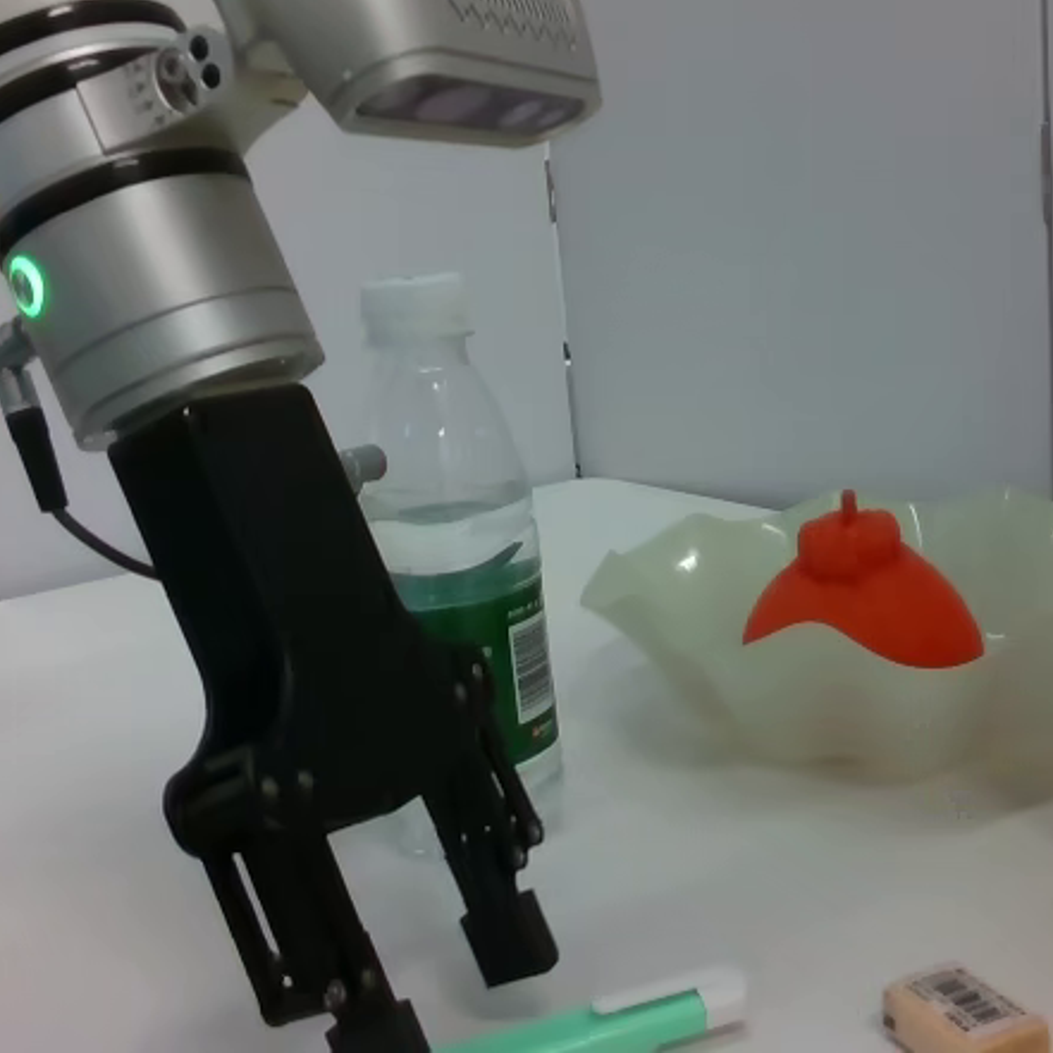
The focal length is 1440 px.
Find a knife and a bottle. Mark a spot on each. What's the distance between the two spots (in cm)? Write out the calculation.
Knife: pixel (614, 1018), depth ≈ 33.9 cm
Bottle: pixel (452, 555), depth ≈ 42.3 cm
Offset in the image plane ≈ 11.4 cm
Depth offset = 42.3 - 33.9 = 8.4 cm
Distance = √(offset in the image plane² + depth offset²) = √(11.4² + 8.4²) = 14.2 cm
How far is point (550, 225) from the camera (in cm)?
102.2
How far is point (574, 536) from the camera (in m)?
0.866
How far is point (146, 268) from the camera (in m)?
0.279
